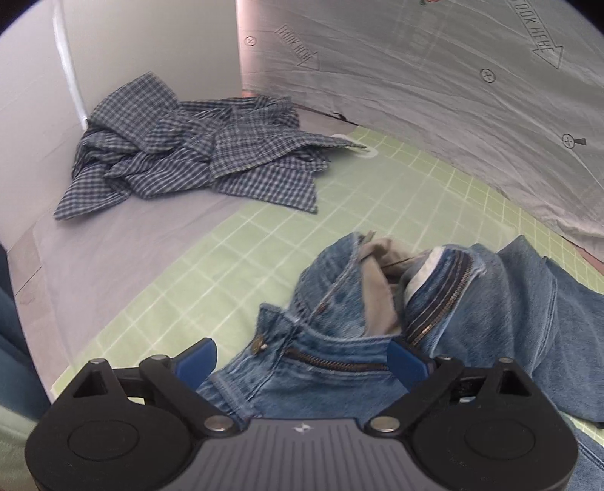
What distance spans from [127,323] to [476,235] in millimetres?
461

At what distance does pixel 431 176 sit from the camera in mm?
431

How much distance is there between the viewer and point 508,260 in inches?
10.18

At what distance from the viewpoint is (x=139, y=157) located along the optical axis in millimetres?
363

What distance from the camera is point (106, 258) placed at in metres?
0.30

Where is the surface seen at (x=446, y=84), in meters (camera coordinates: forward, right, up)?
(0.385, 0.272, 0.356)

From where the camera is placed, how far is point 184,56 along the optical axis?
0.40 metres

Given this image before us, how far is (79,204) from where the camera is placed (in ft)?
1.08

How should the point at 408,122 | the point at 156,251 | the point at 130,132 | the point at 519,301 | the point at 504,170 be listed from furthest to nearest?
the point at 408,122
the point at 504,170
the point at 130,132
the point at 156,251
the point at 519,301

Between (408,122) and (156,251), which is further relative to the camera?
(408,122)

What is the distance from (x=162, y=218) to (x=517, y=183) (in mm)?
607

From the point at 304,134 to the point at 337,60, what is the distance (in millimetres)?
251

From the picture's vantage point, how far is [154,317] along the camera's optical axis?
261 mm

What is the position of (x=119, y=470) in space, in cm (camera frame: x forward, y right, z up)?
(3.7, -3.6, -3.9)

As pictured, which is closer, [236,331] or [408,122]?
[236,331]

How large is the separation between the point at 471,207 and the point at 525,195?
157mm

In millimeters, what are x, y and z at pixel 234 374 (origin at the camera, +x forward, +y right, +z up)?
(198, -49, -73)

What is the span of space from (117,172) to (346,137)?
411 mm

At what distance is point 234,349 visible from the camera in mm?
247

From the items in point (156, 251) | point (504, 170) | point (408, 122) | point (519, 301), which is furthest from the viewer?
point (408, 122)

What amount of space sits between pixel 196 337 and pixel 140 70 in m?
0.48

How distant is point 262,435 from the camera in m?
0.06

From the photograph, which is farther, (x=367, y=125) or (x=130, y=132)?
(x=367, y=125)
